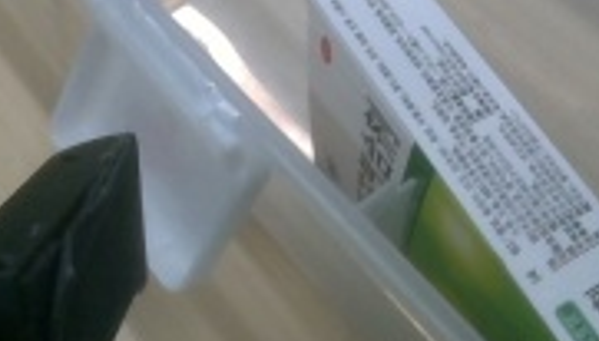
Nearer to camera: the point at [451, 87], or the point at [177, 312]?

the point at [451, 87]

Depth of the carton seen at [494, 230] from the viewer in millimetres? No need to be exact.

about 152 millimeters

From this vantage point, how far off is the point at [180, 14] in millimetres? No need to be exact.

about 299 millimeters

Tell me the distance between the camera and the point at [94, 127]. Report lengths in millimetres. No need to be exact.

about 208 millimeters

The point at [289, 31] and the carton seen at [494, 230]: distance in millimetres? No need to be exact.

about 164 millimeters

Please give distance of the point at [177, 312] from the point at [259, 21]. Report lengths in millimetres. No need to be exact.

about 123 millimeters

